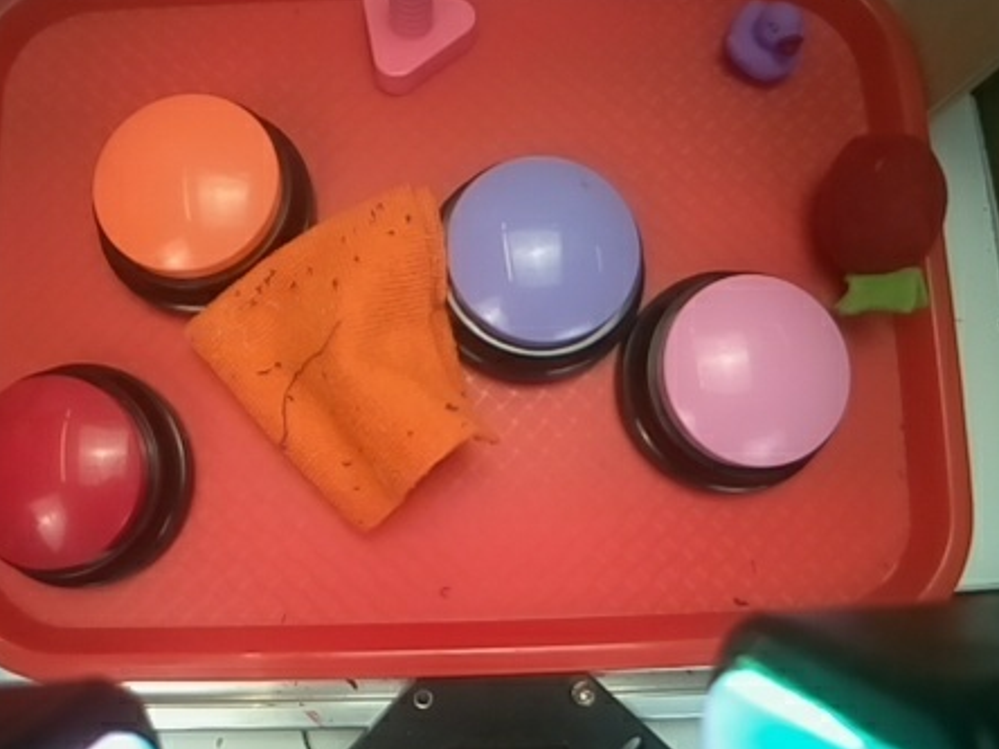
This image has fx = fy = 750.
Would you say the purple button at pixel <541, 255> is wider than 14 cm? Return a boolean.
false
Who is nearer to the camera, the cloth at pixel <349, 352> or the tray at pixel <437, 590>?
cloth
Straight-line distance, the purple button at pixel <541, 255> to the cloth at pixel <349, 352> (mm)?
76
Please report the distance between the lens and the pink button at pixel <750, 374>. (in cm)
25.5
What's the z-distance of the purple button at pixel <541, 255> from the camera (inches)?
10.2
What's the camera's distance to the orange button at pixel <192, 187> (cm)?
25.0
